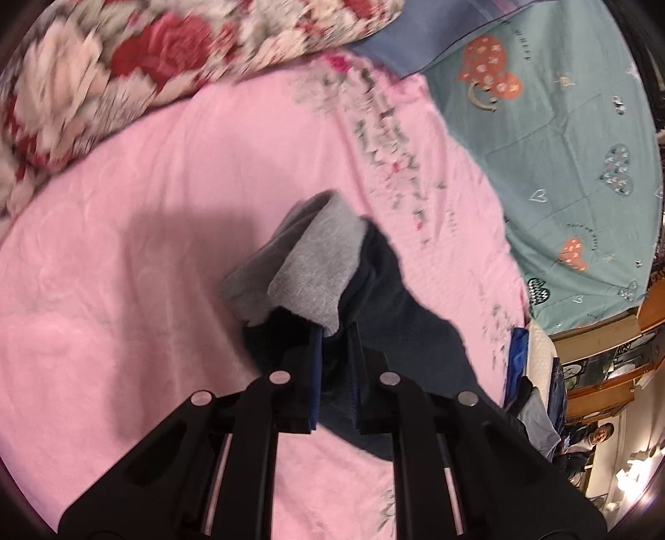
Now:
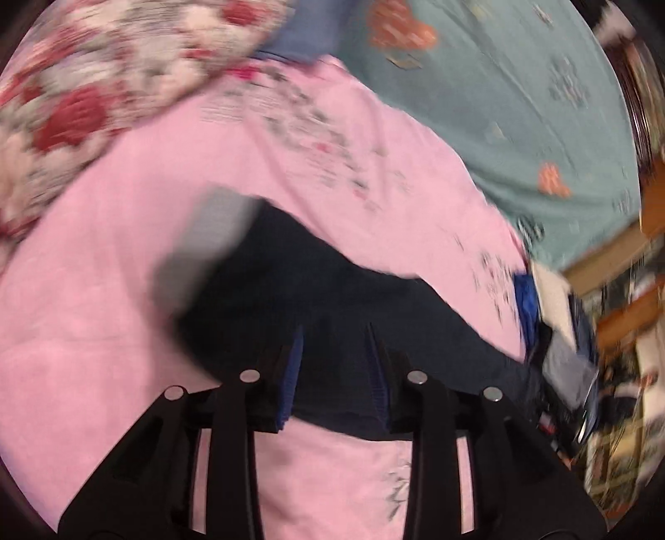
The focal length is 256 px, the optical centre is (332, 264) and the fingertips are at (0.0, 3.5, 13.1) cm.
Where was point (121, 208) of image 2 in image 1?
[188, 174]
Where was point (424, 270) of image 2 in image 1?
[452, 312]
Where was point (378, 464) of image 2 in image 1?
[382, 481]
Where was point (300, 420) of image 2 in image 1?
[329, 432]
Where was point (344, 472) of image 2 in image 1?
[356, 486]
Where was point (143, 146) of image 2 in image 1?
[224, 108]
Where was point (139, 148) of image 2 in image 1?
[219, 108]
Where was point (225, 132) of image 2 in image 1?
[311, 120]
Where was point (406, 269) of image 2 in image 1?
[439, 309]
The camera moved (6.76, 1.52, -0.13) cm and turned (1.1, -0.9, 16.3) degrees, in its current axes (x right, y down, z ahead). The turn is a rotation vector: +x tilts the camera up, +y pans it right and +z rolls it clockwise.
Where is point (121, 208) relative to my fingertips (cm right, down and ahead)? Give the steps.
Same point in image 1: (188, 174)
Lens distortion: too large to triangulate
Estimated depth ≈ 16.0 cm
Right of the camera ≈ -18.1 cm
Down from the camera ≈ -4.8 cm
From the fingertips = (right, down, depth) - fingertips = (-18.1, -4.8, 16.0) - (0.0, 3.5, 13.1) = (-18.1, -8.3, 2.9) cm
Between the fingers? no
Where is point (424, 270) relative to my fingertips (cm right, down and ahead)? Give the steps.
Same point in image 1: (452, 312)
Lens distortion: too large to triangulate
Estimated depth ≈ 35.9 cm
Right of the camera ≈ 13.6 cm
Down from the camera ≈ 0.9 cm
From the fingertips = (right, down, depth) - fingertips = (13.6, 0.9, 35.9) - (0.0, 3.5, 13.1) = (13.6, -2.6, 22.8) cm
Between the fingers? no
